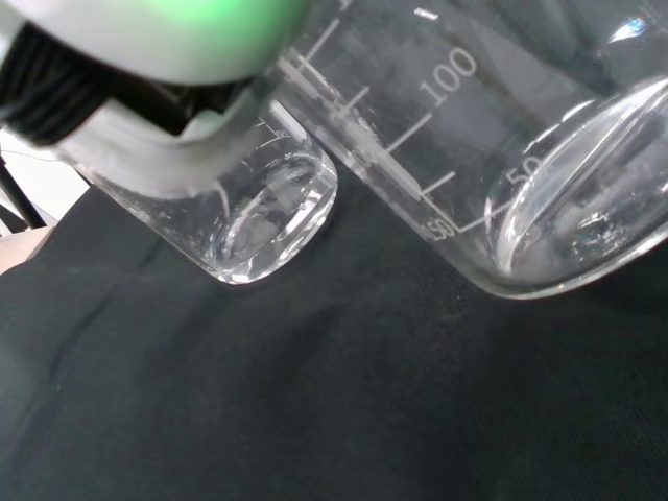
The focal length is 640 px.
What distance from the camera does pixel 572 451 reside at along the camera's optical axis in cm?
11.1

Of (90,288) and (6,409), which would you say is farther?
(90,288)

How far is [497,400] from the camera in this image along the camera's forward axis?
0.420 feet

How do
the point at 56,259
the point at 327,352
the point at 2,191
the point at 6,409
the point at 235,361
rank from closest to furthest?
the point at 327,352, the point at 235,361, the point at 6,409, the point at 56,259, the point at 2,191

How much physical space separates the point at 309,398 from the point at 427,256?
0.161 feet

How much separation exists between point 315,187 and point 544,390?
12.7 cm

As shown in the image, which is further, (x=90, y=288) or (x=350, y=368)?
(x=90, y=288)

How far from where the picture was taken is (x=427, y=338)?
0.499 feet

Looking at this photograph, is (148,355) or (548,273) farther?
(148,355)

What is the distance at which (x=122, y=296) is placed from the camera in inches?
11.95

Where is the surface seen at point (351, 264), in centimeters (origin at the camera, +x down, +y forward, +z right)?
(0.4, 19.4, 0.4)

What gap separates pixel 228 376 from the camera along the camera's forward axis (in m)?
0.199

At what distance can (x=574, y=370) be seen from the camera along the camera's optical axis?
0.121m

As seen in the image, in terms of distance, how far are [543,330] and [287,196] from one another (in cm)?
11.7

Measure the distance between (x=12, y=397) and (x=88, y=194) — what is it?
0.736 feet

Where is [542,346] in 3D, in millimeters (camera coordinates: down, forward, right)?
(19, 130, 41)

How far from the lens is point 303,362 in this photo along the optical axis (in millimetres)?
178

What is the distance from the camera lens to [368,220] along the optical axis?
0.672 feet

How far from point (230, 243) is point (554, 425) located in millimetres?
138

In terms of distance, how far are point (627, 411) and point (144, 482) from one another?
0.140 m

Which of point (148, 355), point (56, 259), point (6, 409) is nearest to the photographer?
point (148, 355)

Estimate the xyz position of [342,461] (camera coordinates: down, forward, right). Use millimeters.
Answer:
(47, 144, 1)

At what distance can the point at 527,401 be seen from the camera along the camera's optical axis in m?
0.123
